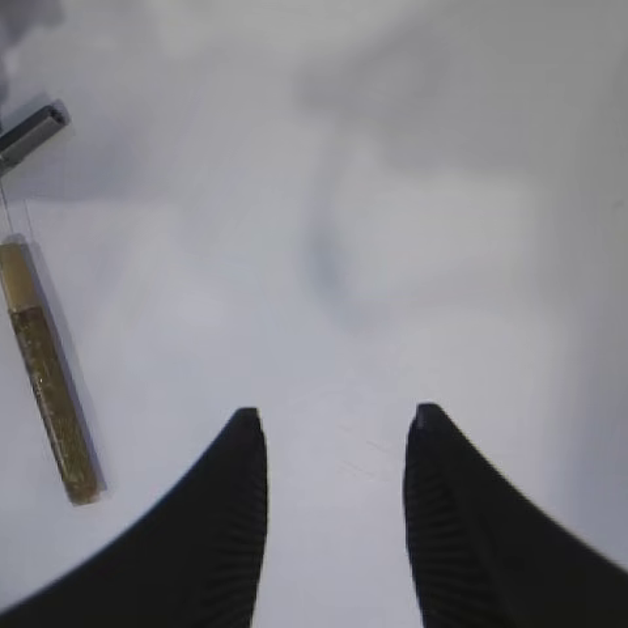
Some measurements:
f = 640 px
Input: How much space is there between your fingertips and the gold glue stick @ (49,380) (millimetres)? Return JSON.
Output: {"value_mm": 231}
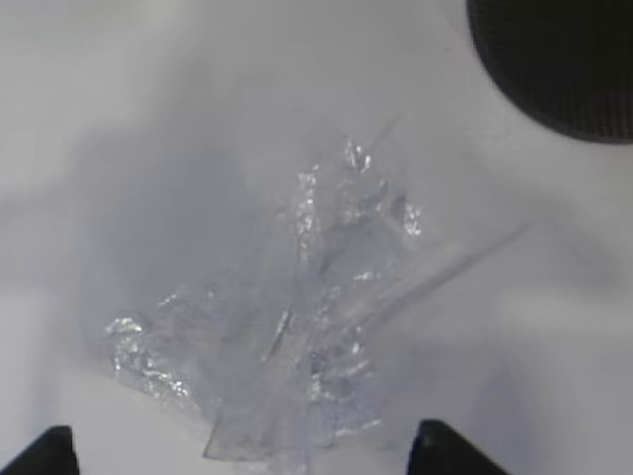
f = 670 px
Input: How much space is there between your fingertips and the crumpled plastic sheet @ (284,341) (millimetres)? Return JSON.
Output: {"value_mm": 63}
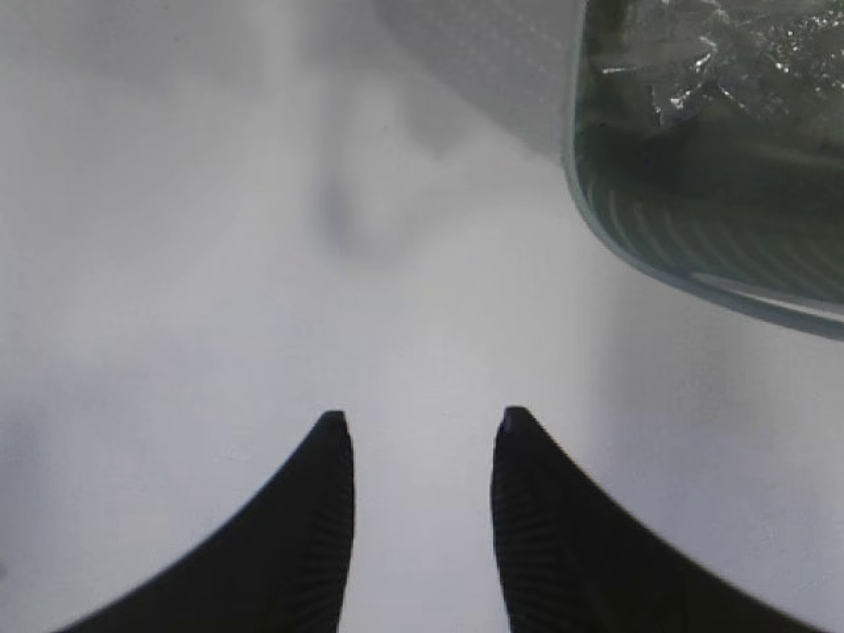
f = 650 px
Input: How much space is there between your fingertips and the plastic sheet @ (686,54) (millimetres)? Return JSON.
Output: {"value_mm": 150}
